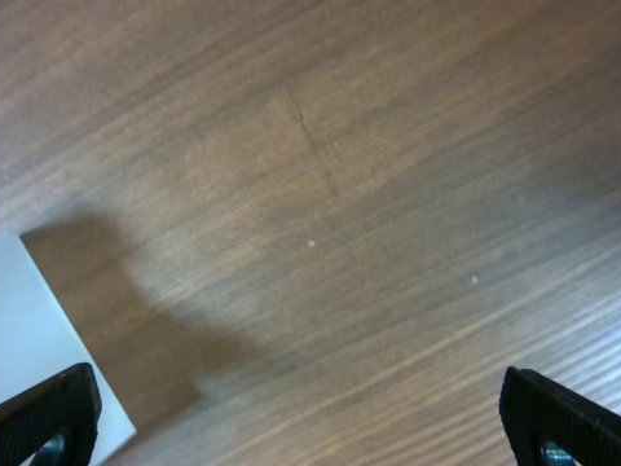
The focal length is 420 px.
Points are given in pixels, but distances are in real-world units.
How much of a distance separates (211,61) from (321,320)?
21.7 centimetres

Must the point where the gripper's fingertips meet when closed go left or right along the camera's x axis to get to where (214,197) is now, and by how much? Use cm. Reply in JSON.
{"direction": "left", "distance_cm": 7.4}

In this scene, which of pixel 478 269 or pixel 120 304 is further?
pixel 120 304

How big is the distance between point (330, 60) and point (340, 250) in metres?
0.145

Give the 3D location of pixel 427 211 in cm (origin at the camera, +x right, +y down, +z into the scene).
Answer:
(8.6, -1.6, 30.7)

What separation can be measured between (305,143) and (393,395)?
19.7 cm

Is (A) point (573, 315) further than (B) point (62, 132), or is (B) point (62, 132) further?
(B) point (62, 132)

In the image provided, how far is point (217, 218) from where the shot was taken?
1.056ft

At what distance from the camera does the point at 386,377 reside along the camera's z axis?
1.003 feet

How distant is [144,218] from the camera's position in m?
0.327

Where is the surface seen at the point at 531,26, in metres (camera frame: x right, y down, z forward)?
(0.162, -0.152, 0.305)

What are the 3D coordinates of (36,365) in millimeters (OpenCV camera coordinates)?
(-179, 87, 273)

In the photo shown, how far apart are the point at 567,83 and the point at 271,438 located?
339 millimetres

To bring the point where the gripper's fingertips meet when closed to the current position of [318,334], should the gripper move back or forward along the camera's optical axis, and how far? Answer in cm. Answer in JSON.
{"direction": "forward", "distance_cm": 21.6}

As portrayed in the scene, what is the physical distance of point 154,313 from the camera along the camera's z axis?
1.063 ft

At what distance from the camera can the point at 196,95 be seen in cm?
32.7

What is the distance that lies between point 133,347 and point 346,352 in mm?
164

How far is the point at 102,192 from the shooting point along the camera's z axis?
1.087 feet

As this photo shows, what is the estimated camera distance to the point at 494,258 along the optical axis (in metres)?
0.301

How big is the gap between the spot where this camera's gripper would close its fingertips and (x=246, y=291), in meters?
0.228

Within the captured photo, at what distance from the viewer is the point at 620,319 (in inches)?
11.49

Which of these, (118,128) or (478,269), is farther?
(118,128)

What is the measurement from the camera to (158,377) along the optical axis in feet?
1.056

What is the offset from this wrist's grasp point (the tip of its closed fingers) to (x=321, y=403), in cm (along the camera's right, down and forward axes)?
(0.8, 9.1, 21.5)

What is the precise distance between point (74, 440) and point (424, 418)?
10.63 inches
